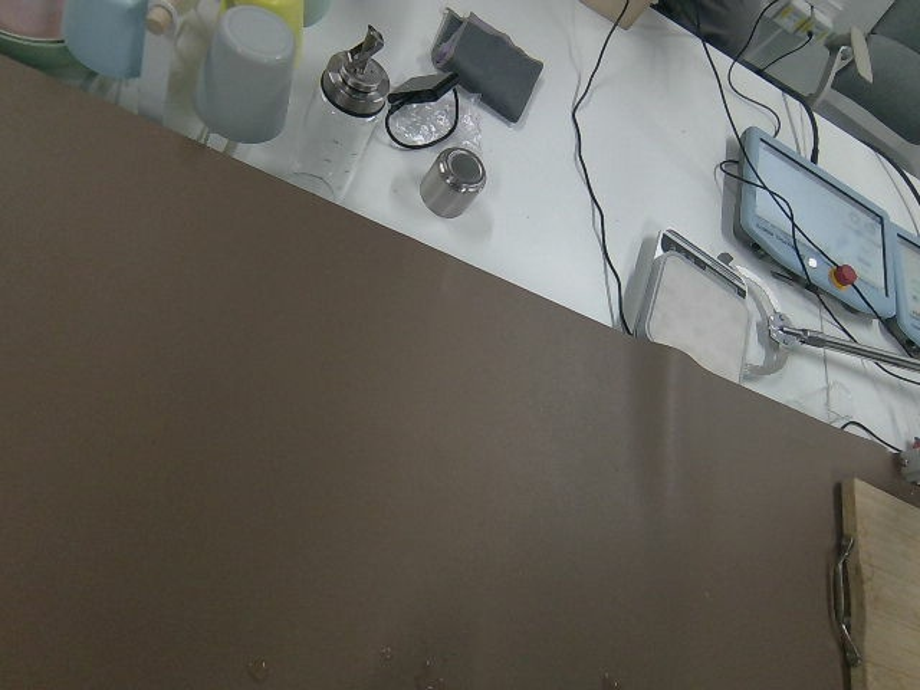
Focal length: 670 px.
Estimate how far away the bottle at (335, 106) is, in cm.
51.0
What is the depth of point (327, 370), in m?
0.478
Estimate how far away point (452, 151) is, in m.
0.678
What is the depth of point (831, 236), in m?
0.976
